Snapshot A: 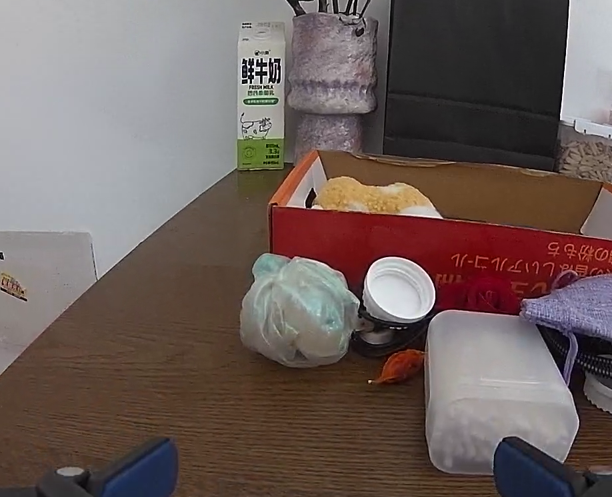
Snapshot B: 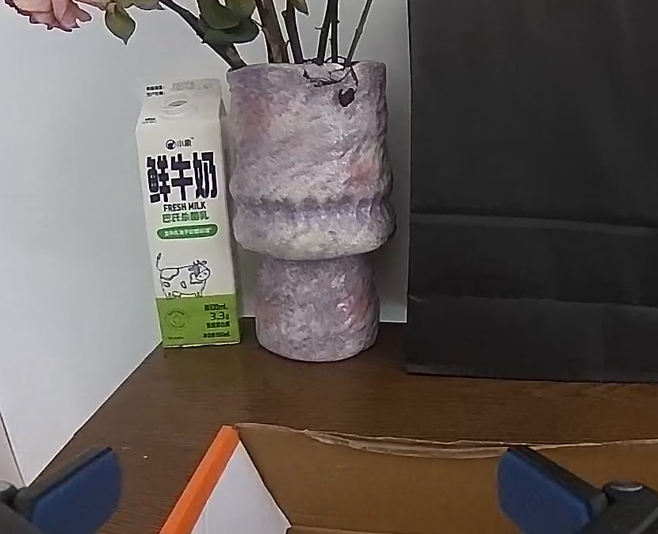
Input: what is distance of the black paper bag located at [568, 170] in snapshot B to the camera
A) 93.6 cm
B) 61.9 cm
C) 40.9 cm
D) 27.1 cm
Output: C
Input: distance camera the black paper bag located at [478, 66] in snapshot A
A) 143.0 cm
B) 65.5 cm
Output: B
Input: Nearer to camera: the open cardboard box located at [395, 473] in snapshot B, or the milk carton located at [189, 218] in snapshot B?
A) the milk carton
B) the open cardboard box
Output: B
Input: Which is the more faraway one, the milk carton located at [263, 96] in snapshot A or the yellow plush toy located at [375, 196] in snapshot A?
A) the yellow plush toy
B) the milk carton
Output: B
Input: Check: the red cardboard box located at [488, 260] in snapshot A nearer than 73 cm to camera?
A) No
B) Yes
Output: B
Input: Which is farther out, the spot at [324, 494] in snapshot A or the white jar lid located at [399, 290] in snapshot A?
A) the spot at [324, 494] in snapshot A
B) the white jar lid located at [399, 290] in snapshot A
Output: B
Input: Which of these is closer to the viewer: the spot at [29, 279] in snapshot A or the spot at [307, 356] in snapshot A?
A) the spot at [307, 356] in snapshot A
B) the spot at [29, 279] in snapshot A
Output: A
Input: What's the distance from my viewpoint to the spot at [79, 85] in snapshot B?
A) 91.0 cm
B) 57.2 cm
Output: B
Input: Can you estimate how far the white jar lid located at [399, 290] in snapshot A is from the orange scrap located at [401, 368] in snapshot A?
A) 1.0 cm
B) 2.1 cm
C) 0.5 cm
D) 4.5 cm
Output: D
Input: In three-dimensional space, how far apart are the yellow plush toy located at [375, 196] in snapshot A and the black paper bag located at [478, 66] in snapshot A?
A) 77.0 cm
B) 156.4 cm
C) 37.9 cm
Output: C
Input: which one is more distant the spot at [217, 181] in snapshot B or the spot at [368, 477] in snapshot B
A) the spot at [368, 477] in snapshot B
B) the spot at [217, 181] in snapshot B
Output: B
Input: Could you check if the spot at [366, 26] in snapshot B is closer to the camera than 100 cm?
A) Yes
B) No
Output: A
